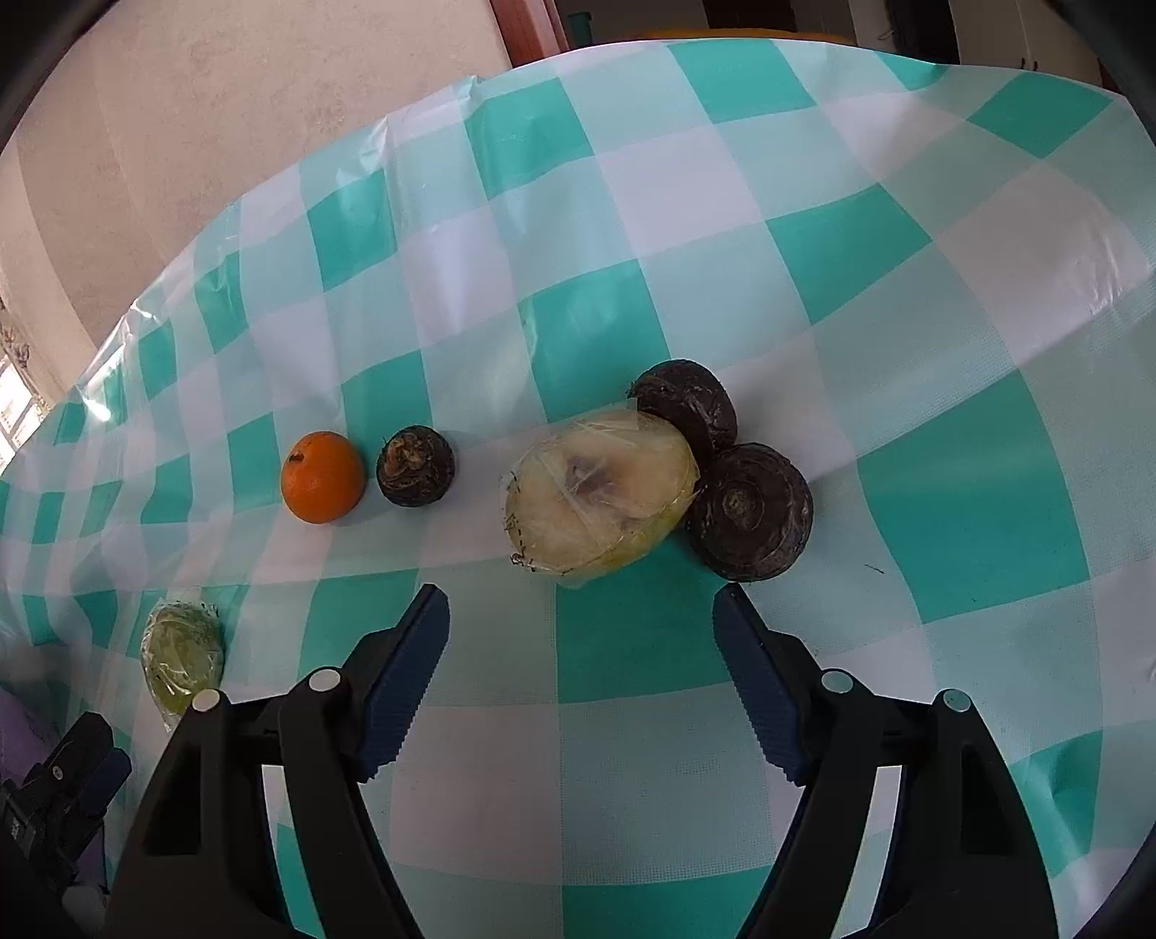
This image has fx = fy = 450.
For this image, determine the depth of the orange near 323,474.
18.0 centimeters.

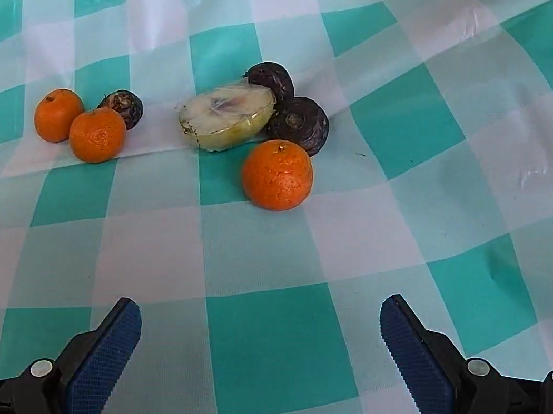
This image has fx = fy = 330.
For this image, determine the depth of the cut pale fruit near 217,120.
18.8 centimeters.

